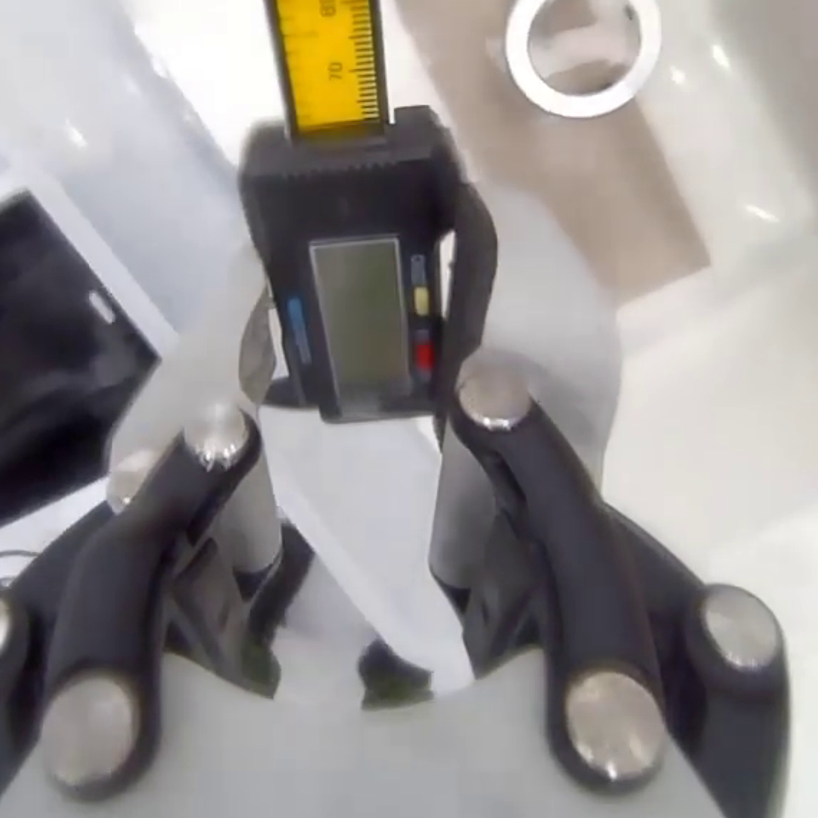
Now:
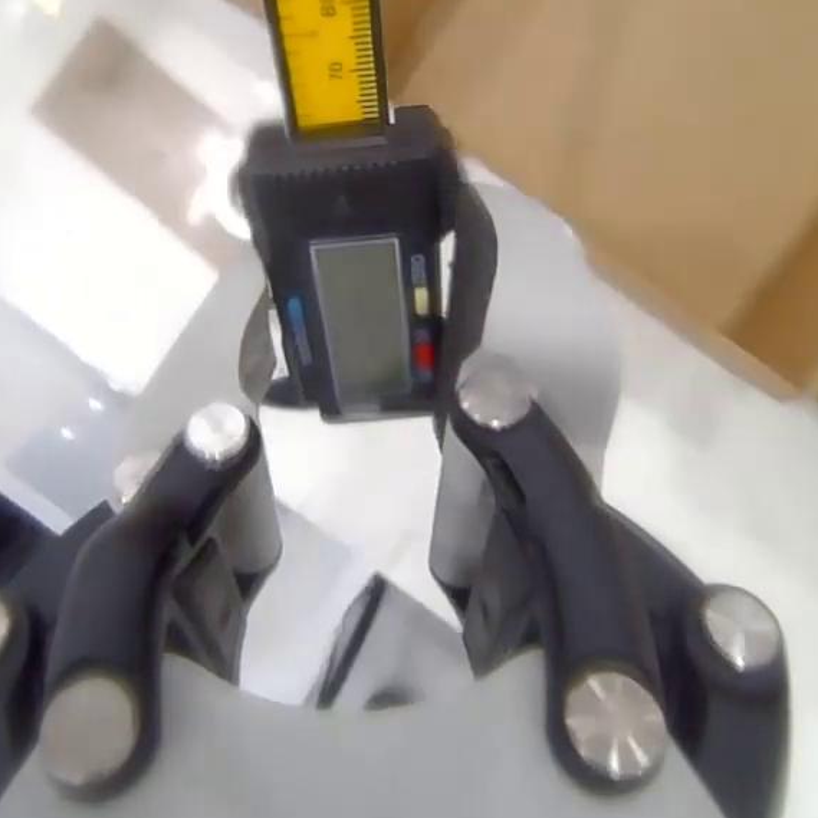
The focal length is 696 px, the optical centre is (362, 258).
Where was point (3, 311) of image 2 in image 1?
[154, 71]
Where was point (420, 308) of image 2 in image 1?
moved
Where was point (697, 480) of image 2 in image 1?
out of view
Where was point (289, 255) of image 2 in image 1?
on the gripper
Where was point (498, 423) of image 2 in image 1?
moved
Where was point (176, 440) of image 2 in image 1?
on the gripper
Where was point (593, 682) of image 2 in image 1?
on the gripper
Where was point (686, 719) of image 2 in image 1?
on the gripper
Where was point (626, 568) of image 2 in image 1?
on the gripper
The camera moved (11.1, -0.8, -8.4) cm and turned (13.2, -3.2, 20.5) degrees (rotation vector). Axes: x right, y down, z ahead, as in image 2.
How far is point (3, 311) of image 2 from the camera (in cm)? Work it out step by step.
Same point in image 1: (154, 71)
Lens distortion: small
Corrected for the turn = (154, 71) rotated by (-13.2, 3.2, -20.5) degrees = (177, 308)
Parallax in x = 177 − 3 = 174 px
Pixels from centre = 177 − 362 = -185 px
Depth = (focal length × move right − pixels from centre × move ahead) ÷ parallax = (696 × 11.1 − (-185) × (-8.4)) ÷ 174 = (7725.6 − 1554) ÷ 174 = 6171.6 ÷ 174 = 35.5 cm
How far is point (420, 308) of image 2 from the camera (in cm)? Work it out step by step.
Same point in image 1: it moved, so can't triangulate
Estimated depth ≈ 11.1 cm
